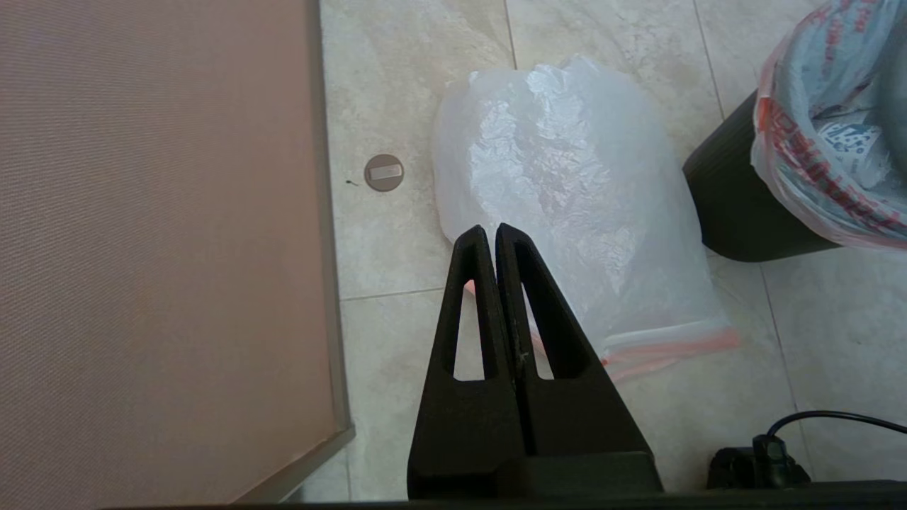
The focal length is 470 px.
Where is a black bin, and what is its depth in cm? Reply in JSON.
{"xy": [729, 212], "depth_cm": 57.5}
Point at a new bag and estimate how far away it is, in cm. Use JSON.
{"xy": [574, 199], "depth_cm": 54.0}
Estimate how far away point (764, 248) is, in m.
0.574
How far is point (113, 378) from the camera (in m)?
0.250
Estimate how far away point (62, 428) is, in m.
0.217
